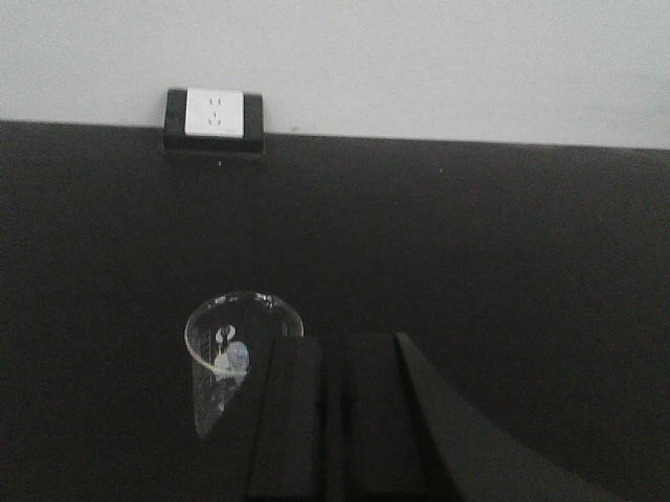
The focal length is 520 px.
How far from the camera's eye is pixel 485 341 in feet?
1.581

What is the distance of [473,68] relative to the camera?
2.771 feet

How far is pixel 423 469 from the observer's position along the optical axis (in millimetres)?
79

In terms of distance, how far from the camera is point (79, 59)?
0.762m

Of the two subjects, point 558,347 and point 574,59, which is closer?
point 558,347

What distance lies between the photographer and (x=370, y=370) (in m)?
0.102

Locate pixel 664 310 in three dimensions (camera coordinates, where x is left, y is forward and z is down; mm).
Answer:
(-347, 548, 80)

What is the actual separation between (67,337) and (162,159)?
356 mm

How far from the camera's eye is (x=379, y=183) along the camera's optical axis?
740 mm

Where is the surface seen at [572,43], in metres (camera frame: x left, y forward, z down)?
(-0.383, 0.838, -0.308)

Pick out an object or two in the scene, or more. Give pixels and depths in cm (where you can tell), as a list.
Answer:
- black benchtop (471, 241): 63.2 cm
- clear glass beaker (232, 349)

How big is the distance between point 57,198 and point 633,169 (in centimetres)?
86.9

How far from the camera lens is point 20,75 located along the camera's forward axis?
0.764 meters

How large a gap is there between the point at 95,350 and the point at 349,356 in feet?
1.262

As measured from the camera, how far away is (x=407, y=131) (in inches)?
35.10

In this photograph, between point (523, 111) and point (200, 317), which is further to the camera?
point (523, 111)

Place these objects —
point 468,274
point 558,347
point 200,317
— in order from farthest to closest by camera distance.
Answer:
point 468,274, point 558,347, point 200,317

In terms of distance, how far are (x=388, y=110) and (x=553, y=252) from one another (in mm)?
376
